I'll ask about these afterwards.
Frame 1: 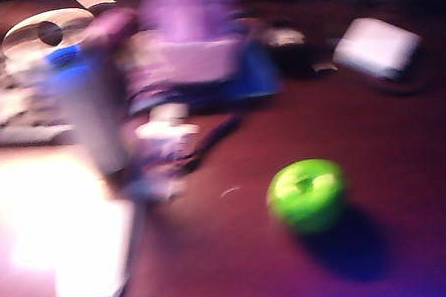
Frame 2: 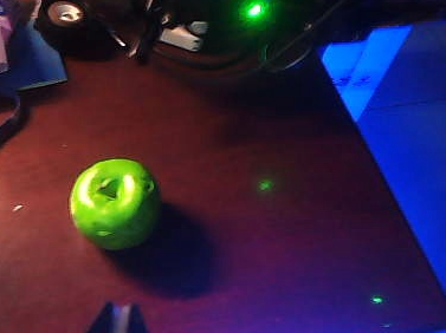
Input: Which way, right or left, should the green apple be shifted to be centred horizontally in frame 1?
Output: left
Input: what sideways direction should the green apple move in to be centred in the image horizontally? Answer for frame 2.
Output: right
